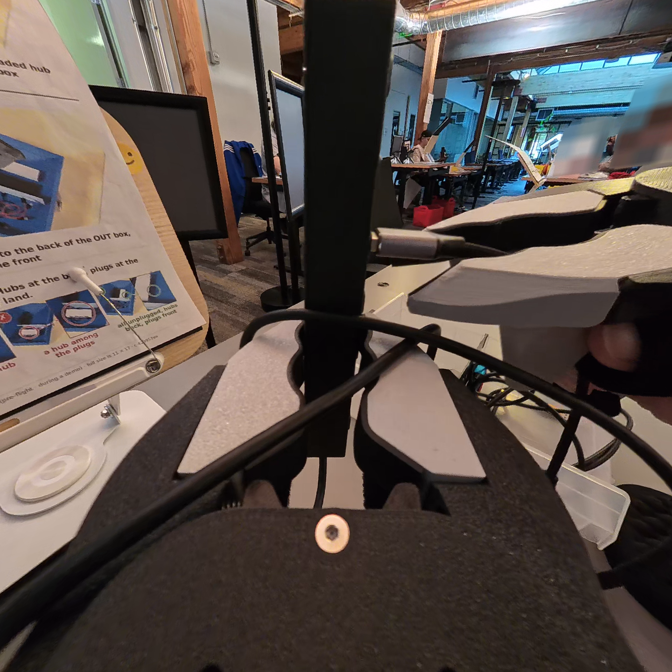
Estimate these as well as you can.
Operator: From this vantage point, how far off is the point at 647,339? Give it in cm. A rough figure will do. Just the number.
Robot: 9
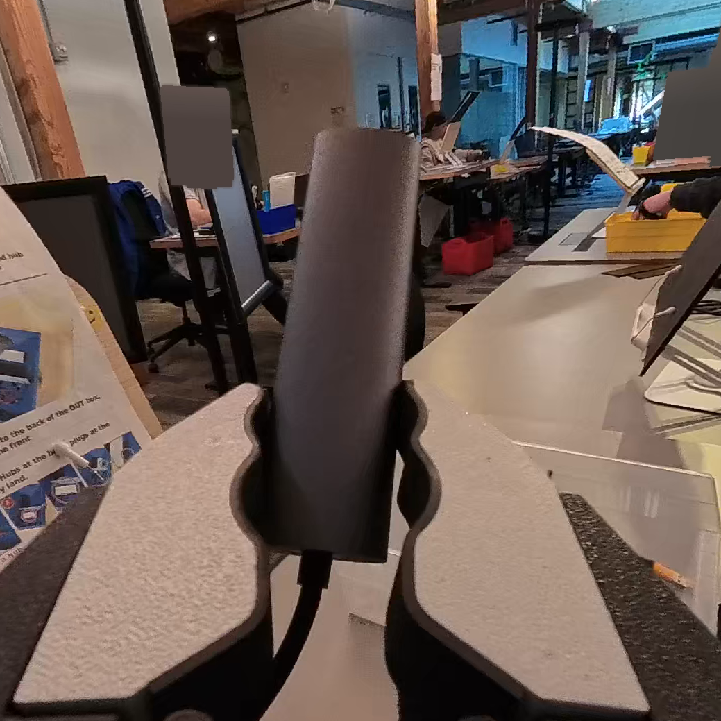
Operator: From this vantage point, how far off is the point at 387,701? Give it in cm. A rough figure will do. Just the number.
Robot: 41
